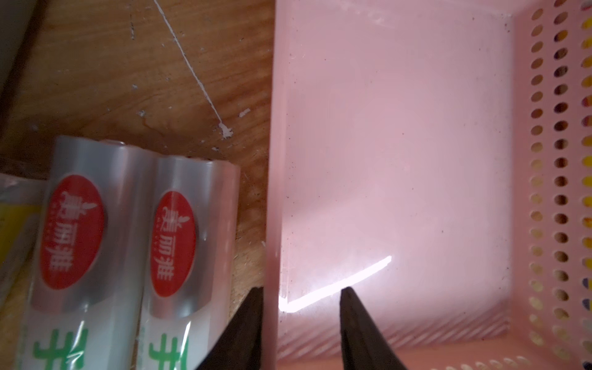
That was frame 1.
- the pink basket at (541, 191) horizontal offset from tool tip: 21 centimetres to the right.
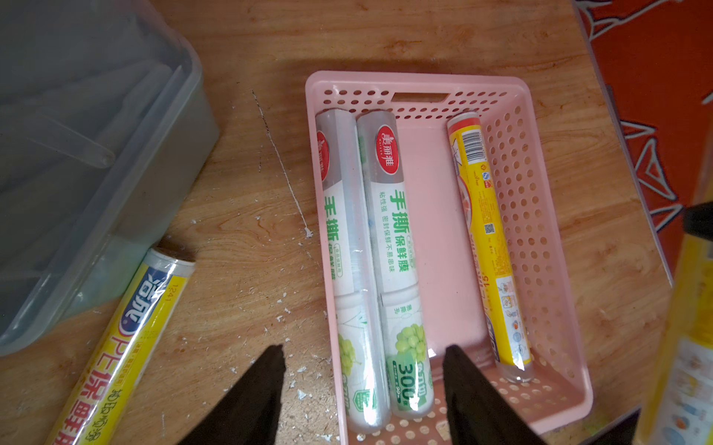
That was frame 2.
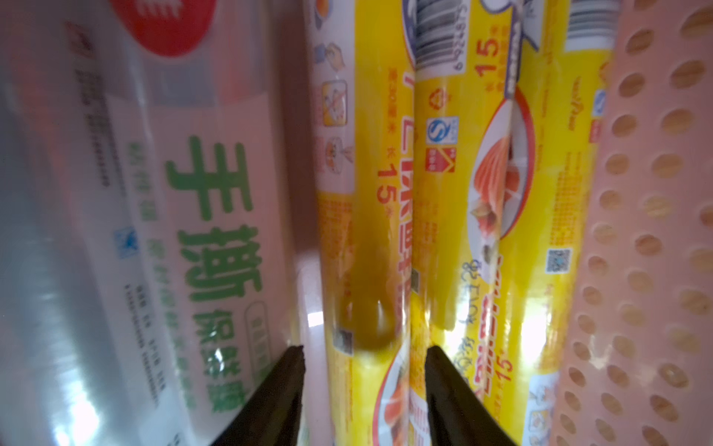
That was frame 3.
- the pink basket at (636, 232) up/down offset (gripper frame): 3 centimetres up.
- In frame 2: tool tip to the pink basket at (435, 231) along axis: 22 centimetres.
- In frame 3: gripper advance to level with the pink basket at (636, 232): 3 centimetres.
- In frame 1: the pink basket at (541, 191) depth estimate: 18 centimetres.
